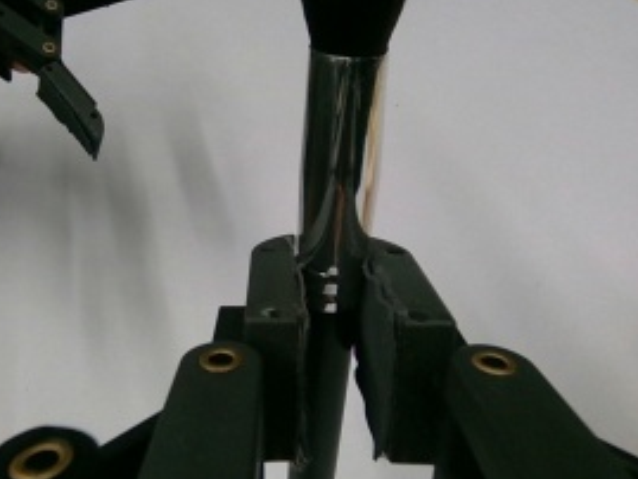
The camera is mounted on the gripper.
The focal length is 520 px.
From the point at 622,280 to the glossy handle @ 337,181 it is 8.6 in.
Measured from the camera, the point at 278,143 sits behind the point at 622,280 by 3.1 in.
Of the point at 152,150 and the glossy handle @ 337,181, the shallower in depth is the glossy handle @ 337,181.
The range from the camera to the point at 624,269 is 10.1 in.
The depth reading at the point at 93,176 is 13.0 in.
